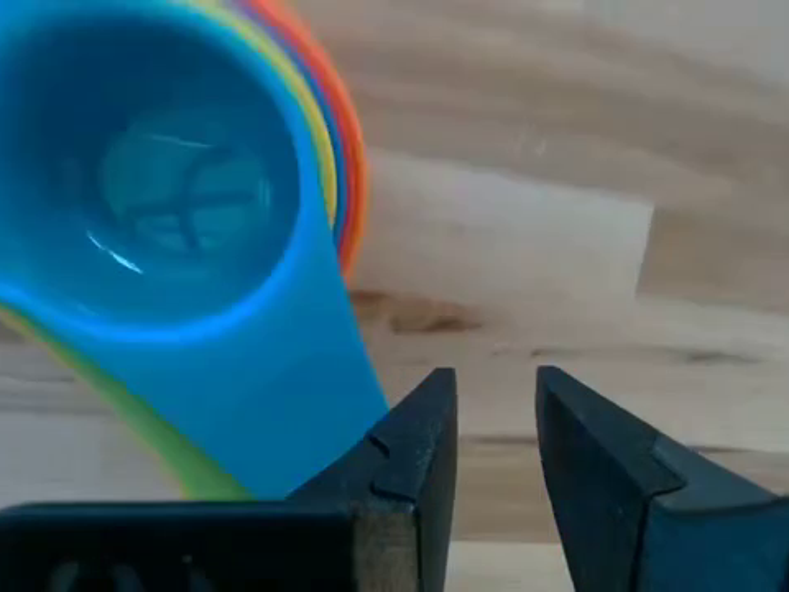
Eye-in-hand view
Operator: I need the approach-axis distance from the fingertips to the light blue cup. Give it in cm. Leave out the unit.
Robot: 4.3
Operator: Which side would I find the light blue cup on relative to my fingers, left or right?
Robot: left
